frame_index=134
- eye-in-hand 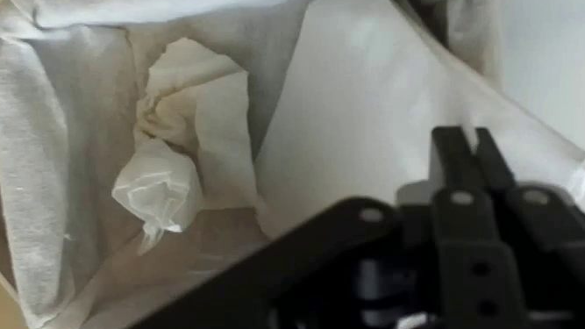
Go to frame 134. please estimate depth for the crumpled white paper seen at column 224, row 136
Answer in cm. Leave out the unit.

28.2

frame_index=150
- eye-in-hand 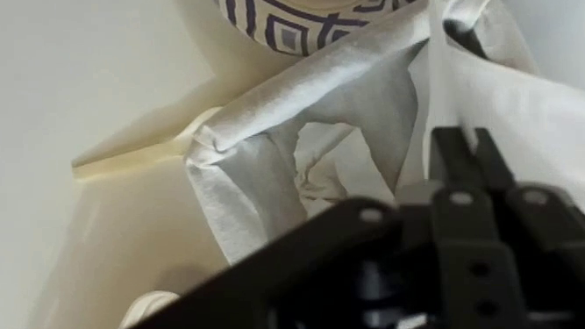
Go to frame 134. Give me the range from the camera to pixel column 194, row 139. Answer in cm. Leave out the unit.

28.5

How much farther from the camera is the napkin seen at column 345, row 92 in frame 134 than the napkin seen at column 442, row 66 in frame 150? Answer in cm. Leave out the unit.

4.2

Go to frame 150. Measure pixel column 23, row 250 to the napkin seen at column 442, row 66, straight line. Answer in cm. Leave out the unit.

40.8

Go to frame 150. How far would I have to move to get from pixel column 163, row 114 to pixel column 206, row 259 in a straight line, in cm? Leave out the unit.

10.5

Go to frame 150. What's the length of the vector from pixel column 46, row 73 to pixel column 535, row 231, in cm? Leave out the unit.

42.1

